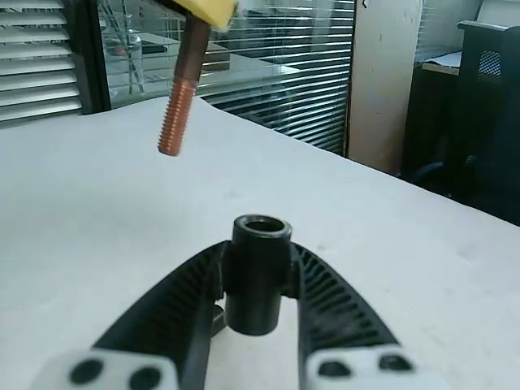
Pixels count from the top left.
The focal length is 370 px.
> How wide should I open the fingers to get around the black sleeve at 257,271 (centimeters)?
2.2 cm
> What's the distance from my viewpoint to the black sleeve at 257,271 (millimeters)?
121 mm
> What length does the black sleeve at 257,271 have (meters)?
0.042 m
